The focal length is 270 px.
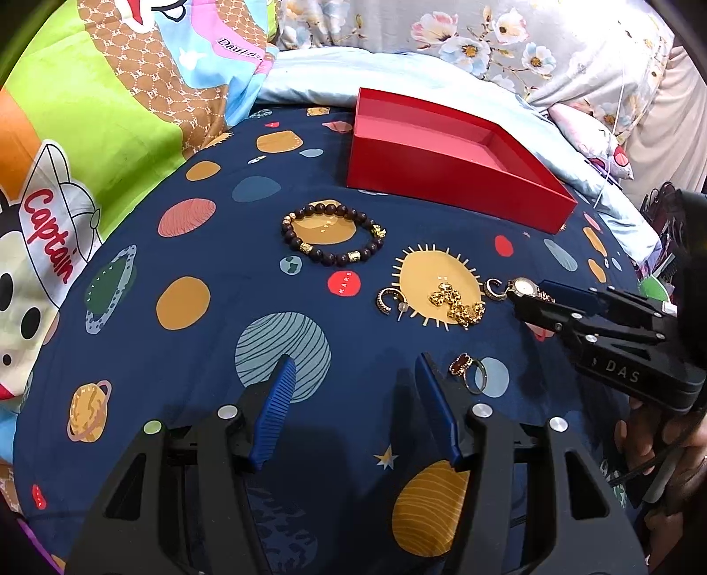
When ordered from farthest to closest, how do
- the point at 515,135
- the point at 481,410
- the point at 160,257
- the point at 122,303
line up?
1. the point at 515,135
2. the point at 160,257
3. the point at 122,303
4. the point at 481,410

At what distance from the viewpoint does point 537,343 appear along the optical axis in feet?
0.507

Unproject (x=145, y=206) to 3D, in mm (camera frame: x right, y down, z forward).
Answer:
(-184, -71, 180)

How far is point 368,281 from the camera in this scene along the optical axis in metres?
0.163

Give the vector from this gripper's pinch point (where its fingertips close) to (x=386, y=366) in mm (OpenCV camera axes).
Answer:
(17, 5, 2)

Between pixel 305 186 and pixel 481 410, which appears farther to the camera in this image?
pixel 305 186

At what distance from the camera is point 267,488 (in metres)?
0.087

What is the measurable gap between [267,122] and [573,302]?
0.402m

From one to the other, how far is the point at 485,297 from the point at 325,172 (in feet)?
0.569

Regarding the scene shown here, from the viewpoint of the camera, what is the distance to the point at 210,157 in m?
0.238

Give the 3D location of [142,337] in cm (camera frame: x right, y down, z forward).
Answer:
(-11.6, 2.7, 11.5)

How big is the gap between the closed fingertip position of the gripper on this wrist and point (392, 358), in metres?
0.021

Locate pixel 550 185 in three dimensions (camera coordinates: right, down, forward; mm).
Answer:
(234, -121, 244)

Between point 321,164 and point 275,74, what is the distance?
34.3cm

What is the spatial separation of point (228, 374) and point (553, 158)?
61.6 centimetres

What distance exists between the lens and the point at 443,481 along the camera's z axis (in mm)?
99

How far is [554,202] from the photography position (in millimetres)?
207

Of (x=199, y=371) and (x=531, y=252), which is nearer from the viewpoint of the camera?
(x=199, y=371)

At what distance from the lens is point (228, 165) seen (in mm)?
230

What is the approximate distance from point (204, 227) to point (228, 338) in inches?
3.65

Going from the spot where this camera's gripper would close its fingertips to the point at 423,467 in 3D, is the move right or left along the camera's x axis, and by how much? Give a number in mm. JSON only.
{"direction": "right", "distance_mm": 32}

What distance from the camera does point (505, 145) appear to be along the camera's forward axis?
0.333m

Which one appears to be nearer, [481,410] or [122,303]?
[481,410]

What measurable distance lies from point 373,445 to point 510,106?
117.0 cm

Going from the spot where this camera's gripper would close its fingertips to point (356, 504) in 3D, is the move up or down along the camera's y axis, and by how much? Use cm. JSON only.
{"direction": "down", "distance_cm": 5.7}

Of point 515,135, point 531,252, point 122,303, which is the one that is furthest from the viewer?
point 515,135

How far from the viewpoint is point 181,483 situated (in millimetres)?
53
